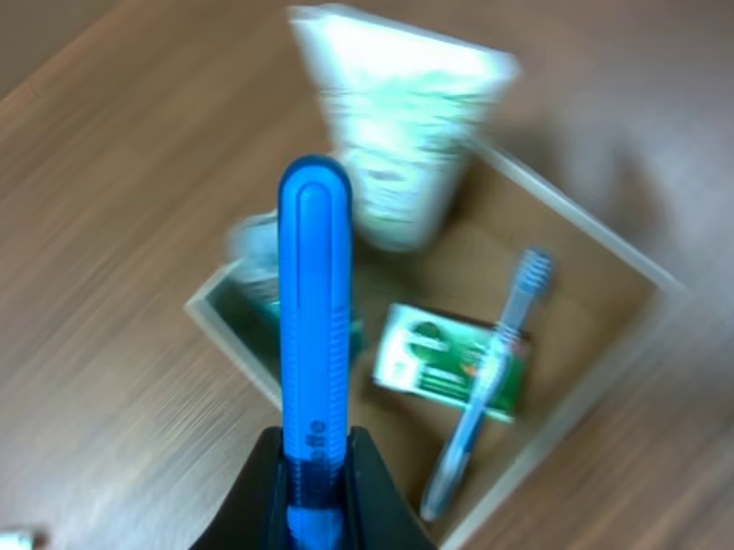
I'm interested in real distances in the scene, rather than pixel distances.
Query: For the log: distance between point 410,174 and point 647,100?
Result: About 10.4 inches
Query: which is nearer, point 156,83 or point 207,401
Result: Point 207,401
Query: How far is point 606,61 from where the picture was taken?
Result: About 16.3 inches
